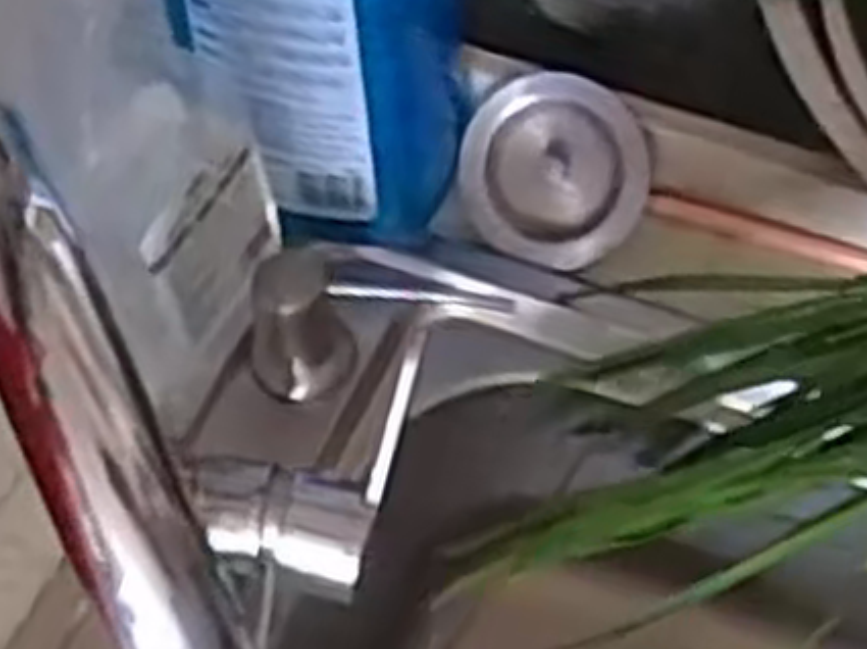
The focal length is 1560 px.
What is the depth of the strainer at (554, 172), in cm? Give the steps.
Endpoints: (556, 72), (557, 272)
Physical size: about 8.8 cm
Apparent size = sqrt((557 - 556)^2 + (272 - 72)^2) = 200 px
Distance = focal length * physical size / apparent size = 1560 * 8.8 / 200 = 68.6 cm
